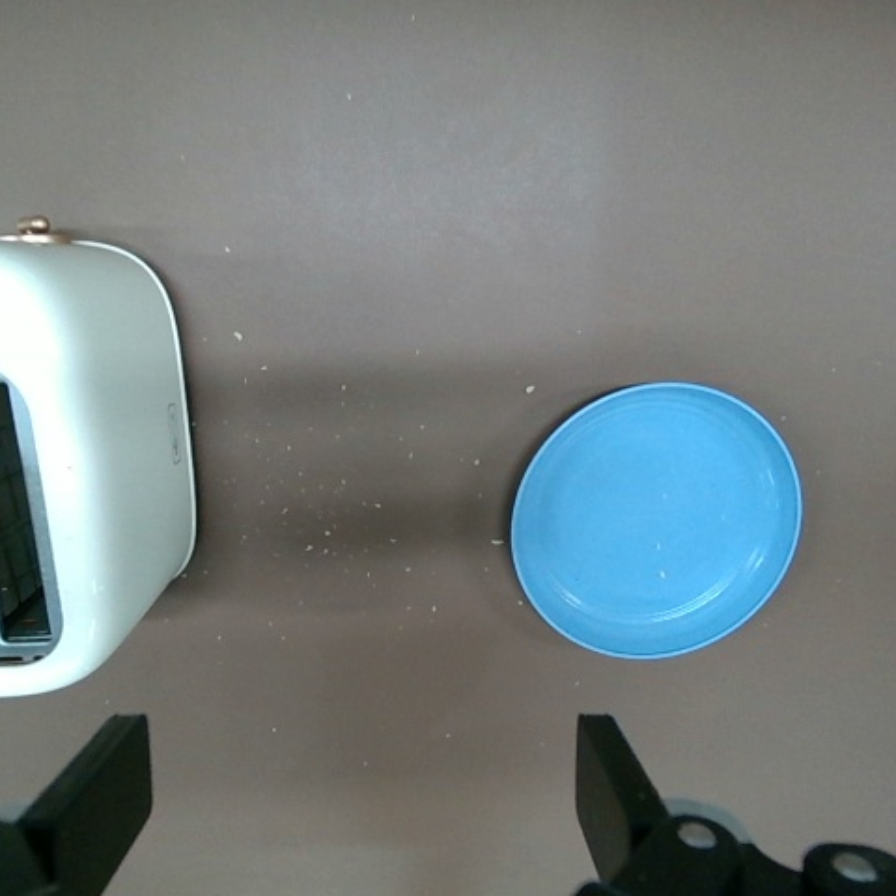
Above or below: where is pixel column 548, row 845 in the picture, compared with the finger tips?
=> Below
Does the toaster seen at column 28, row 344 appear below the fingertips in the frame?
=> No
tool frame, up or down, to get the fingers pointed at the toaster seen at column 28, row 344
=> Up
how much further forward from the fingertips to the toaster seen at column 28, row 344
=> Approximately 0.159 meters
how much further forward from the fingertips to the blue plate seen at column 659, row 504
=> Approximately 0.341 meters
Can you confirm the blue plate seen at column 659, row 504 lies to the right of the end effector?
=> Yes
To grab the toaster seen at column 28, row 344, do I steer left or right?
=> Left
